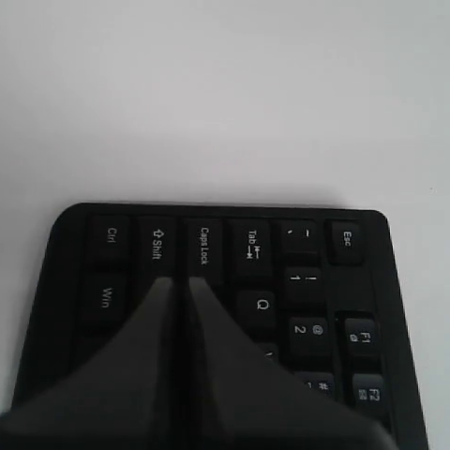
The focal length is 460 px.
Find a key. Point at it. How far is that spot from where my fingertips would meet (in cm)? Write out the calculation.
Where the fingertips would meet: pixel (179, 335), depth ≈ 12.0 cm
Key: pixel (204, 232), depth ≈ 18.4 cm
Ahead = object depth − fingertip depth = 18.4 − 12.0 = 6.4 cm
Right of the fingertips ≈ 1.1 cm
Down from the fingertips ≈ -2.3 cm
Distance = √(ahead² + right² + down²) = √(6.4² + 1.1² + (-2.3)²) = 6.9 cm
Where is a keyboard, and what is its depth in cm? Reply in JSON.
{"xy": [304, 277], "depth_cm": 17.7}
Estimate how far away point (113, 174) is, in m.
0.215
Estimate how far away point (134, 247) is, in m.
0.182
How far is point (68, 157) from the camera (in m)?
0.217
